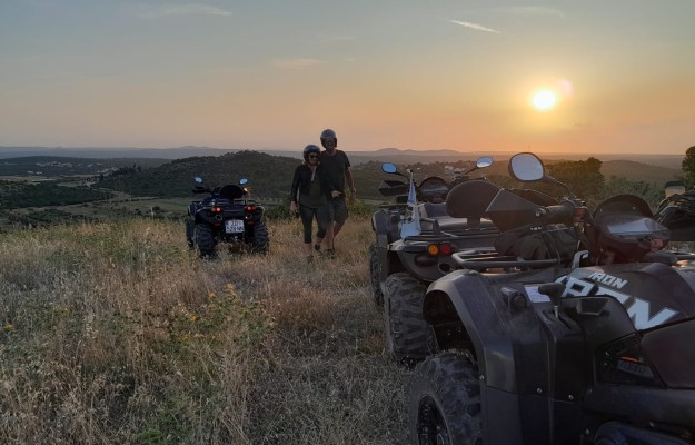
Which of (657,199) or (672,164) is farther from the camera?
(672,164)

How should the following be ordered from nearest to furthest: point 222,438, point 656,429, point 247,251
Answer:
point 656,429, point 222,438, point 247,251

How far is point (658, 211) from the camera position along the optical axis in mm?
2570

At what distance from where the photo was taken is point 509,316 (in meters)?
2.05

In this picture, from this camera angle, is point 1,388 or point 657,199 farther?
point 657,199

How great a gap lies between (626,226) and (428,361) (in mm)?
975

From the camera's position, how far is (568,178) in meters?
16.4

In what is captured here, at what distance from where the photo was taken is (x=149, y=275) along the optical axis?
6605 mm

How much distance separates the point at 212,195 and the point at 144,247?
125 inches

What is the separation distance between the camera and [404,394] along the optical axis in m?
3.68

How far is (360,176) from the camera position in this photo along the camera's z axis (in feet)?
112

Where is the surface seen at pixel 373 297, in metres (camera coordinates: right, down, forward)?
(0.28, 0.82, 6.20)

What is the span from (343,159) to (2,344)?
230 inches

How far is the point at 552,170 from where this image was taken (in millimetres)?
17688

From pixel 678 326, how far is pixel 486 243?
7.90 ft

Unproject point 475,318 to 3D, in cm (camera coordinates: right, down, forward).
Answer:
(47, 35, 209)

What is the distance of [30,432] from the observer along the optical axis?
3160 mm

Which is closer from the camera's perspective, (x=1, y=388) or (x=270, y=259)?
(x=1, y=388)

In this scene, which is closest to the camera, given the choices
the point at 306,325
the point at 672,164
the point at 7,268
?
the point at 306,325

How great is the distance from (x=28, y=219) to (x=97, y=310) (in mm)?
12456

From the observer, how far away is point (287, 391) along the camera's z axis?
3.81 meters

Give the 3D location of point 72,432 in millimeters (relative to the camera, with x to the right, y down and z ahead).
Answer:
(-1523, 1162, 3164)

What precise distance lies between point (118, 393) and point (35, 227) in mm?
10330
